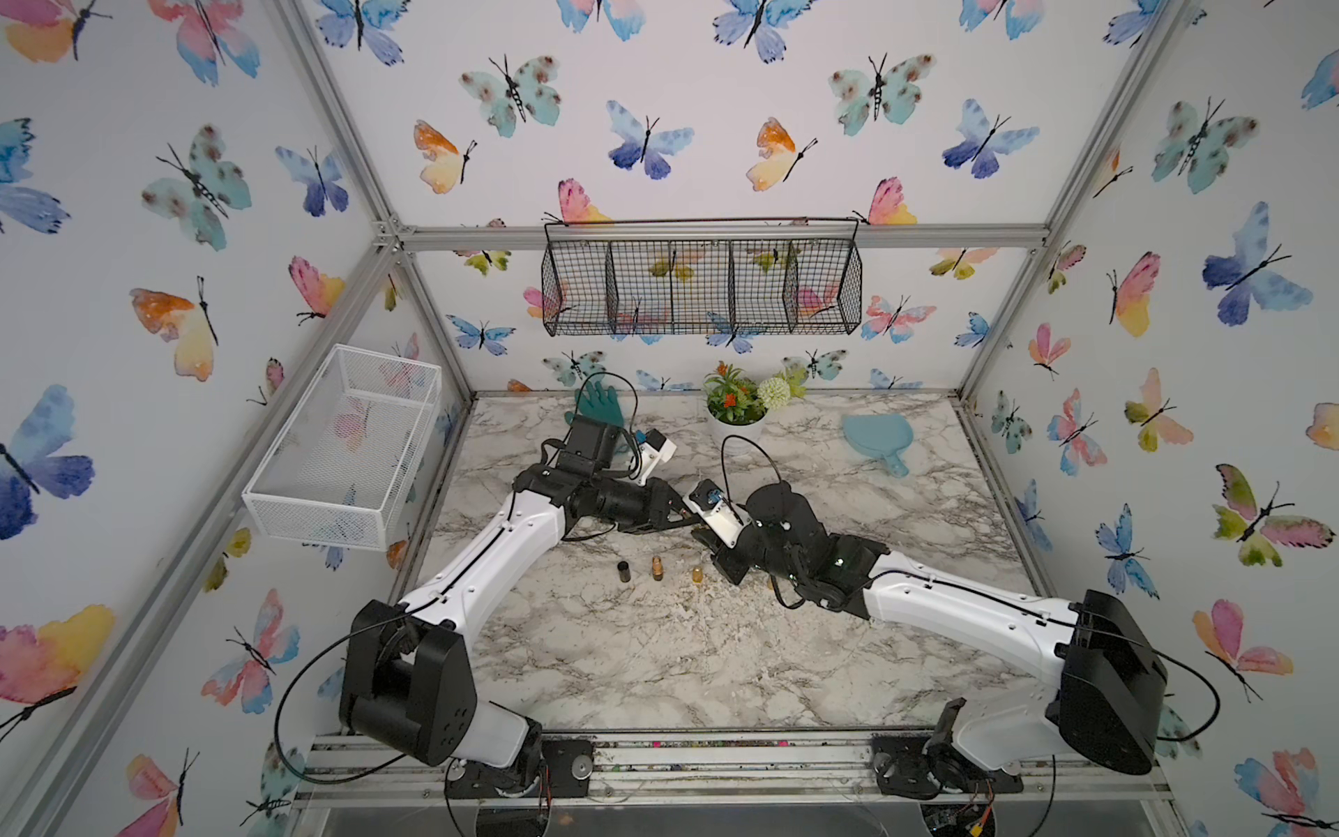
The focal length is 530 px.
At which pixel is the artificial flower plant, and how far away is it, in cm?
(731, 397), 100.3 cm
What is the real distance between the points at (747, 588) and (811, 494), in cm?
24.2
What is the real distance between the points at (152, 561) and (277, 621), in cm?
22.2
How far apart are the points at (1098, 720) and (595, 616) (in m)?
0.689
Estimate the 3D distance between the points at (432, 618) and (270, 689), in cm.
47.8
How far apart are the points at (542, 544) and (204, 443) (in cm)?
44.3
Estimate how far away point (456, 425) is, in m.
1.236
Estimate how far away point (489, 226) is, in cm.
95.6
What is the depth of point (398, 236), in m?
0.939
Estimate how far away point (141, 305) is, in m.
0.557
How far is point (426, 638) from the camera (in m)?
0.423
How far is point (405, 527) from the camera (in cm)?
104.8
